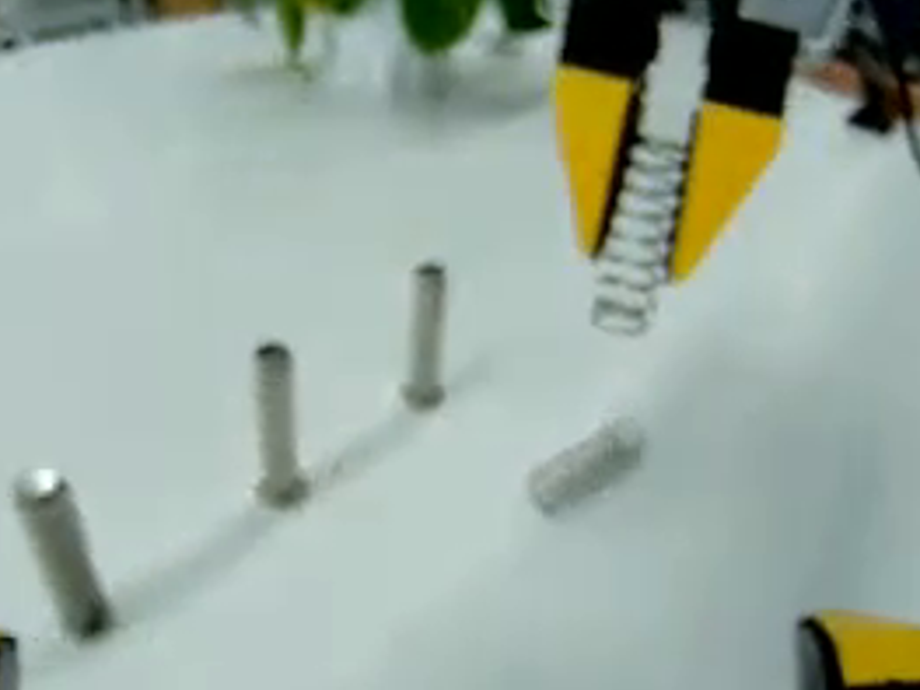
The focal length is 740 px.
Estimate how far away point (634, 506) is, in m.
0.246
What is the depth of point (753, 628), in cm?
19.6
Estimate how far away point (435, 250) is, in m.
0.420
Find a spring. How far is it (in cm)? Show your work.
Location: (634, 257)
Edge pixels: (619, 330), (656, 141)
Span in pixels = sqrt((656 - 619)^2 + (330 - 141)^2) = 193 px
Physical span: about 5.1 cm
Depth = focal length * physical span / span in pixels = 740 * 5.1 / 193 = 19.6 cm
